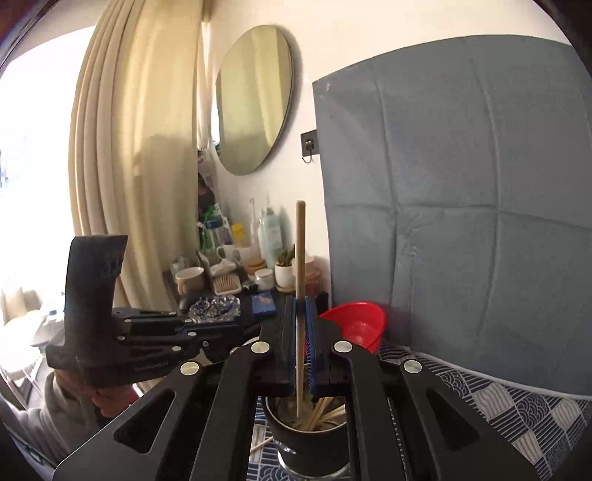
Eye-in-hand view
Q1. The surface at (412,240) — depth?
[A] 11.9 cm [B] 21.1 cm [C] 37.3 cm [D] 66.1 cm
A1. C

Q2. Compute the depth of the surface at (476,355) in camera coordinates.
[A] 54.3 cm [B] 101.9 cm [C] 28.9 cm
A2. C

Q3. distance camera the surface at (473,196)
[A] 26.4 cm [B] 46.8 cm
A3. A

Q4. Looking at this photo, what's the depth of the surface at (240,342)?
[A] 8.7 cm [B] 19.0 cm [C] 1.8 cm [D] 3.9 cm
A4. B

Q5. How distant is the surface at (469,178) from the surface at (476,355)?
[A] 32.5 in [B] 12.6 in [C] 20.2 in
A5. B

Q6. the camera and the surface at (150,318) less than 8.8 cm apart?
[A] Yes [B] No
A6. B

